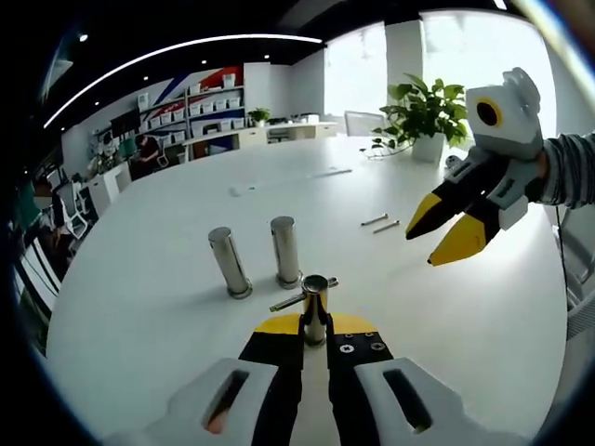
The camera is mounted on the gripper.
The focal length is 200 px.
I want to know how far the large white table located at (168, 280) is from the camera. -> 17.5 centimetres.
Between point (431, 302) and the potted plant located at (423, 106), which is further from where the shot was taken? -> The potted plant located at (423, 106).
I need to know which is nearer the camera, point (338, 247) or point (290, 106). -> Point (338, 247).
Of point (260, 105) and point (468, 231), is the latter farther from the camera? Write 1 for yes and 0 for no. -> 0
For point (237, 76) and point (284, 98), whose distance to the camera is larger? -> Point (284, 98).
